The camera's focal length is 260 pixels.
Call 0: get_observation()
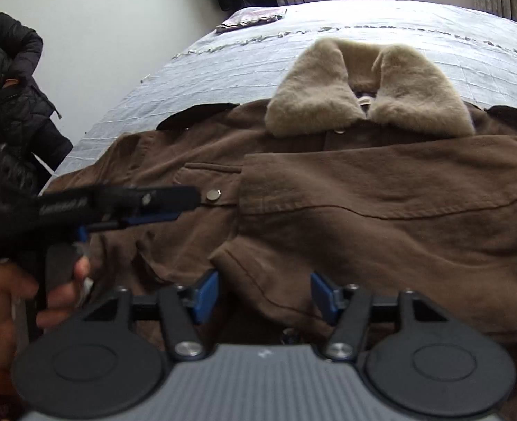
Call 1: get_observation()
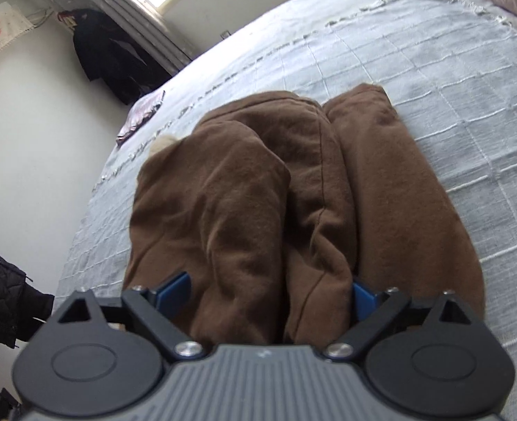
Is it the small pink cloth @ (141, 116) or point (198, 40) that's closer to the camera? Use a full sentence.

Of point (198, 40) and the small pink cloth @ (141, 116), the one nearer the lens is the small pink cloth @ (141, 116).

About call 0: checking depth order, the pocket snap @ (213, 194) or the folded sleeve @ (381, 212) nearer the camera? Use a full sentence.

Of the pocket snap @ (213, 194) and the folded sleeve @ (381, 212), the shallower in depth is the folded sleeve.

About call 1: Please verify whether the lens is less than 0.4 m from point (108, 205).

no

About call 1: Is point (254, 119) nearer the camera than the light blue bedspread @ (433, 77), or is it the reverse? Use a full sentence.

Of point (254, 119) and the light blue bedspread @ (433, 77), the shallower in depth is point (254, 119).

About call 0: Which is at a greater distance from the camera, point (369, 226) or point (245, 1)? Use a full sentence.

Comparing how far point (369, 226) and point (245, 1) are from the camera, the farther is point (245, 1).

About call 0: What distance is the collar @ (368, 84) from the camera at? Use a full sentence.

Along the camera's viewing axis, the collar @ (368, 84) is 0.312 m out.

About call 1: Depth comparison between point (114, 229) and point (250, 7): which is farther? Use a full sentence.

Between point (114, 229) and point (250, 7), the one lying at greater depth is point (250, 7).

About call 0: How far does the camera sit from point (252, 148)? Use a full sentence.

The estimated depth of point (252, 148) from the camera is 0.303 m.

